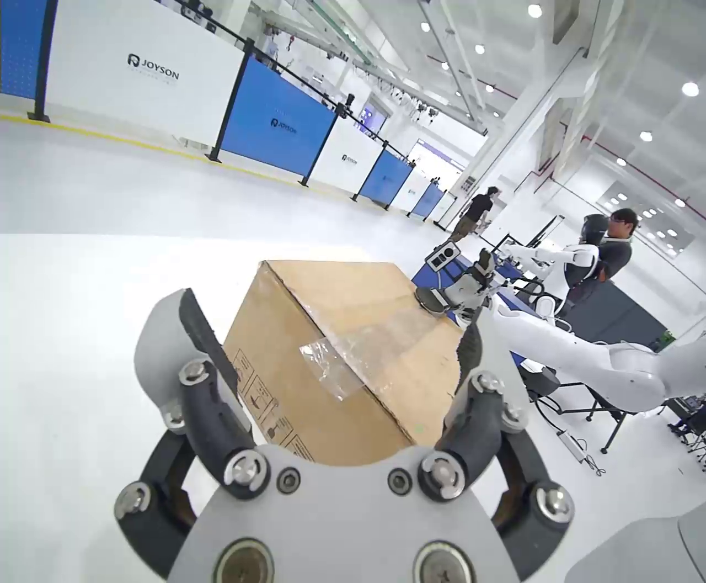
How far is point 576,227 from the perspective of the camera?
21.670 feet

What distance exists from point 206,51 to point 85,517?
3119 millimetres

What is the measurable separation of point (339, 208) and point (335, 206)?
6.8 cm

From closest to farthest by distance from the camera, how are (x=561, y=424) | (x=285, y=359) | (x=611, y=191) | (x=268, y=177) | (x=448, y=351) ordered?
(x=285, y=359) < (x=448, y=351) < (x=561, y=424) < (x=268, y=177) < (x=611, y=191)

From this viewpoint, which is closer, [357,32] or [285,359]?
[285,359]

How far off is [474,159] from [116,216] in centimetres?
827.0

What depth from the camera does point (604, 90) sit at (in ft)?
17.10

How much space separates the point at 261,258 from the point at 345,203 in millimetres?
4283

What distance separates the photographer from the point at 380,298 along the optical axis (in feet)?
1.17

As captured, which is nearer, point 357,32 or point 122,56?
point 122,56

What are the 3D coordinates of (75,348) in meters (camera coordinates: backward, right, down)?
(-0.266, -0.288, 0.053)

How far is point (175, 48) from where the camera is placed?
76.49 inches

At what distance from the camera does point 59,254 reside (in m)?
0.33

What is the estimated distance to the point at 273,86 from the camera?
2709 mm

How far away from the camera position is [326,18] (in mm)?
6245

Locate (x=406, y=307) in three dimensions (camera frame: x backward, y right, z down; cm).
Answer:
(-38.6, 9.2, 1.2)

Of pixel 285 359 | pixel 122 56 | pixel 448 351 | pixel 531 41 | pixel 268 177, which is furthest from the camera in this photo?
pixel 531 41

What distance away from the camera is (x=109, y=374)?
0.27 meters

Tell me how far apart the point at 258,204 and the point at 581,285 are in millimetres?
3071

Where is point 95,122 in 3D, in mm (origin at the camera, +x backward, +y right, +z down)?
(-1961, -2016, -1431)

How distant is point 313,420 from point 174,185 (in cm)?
238.1

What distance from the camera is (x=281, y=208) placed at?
2845 mm

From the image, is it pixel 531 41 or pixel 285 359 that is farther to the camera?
pixel 531 41
